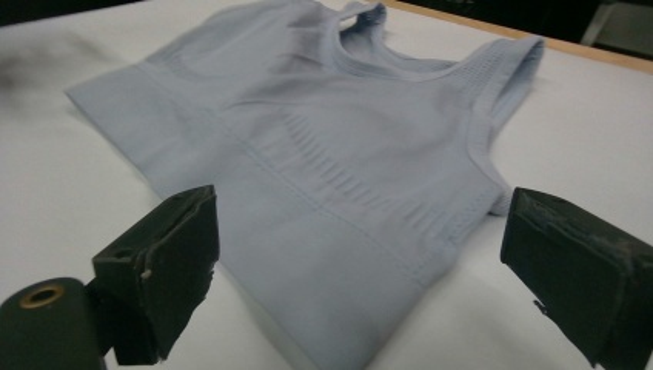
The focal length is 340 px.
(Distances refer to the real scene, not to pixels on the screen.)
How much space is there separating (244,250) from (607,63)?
16.22 inches

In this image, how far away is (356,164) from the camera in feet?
0.65

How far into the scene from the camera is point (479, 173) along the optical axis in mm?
192

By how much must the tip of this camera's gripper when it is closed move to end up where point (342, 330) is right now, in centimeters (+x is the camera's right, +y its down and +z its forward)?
(-0.2, 5.1, 2.0)

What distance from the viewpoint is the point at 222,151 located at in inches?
8.09

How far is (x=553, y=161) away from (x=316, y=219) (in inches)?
6.85

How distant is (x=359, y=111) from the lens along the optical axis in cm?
23.8

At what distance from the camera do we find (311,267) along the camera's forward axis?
6.04 inches

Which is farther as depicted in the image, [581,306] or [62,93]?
[62,93]

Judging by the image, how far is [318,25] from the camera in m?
0.33

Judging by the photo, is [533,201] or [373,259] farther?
[373,259]

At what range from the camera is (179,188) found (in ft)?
0.66

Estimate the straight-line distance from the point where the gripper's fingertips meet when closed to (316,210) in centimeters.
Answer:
6.5

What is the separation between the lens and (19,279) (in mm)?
162

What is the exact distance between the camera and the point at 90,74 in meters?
0.33

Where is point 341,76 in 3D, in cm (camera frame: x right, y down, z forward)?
(1.3, -8.9, 27.6)

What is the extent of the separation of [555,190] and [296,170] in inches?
6.31

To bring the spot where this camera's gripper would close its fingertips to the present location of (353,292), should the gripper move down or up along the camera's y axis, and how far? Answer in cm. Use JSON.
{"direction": "down", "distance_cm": 3.9}

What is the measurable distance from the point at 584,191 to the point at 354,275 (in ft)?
0.53

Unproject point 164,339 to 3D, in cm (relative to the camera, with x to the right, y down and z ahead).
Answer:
(-3.2, 3.0, 6.5)

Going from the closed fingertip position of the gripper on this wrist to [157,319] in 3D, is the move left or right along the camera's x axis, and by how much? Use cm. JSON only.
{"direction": "left", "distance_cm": 4.1}

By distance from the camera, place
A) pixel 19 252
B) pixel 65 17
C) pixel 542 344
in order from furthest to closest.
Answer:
pixel 65 17
pixel 19 252
pixel 542 344

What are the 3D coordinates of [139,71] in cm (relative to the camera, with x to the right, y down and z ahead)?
(-16.0, -9.7, 28.5)

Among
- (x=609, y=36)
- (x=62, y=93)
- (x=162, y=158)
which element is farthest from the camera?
(x=609, y=36)

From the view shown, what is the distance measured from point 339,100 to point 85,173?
17.9 centimetres

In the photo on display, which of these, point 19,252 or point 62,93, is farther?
point 62,93

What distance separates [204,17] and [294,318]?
0.45m
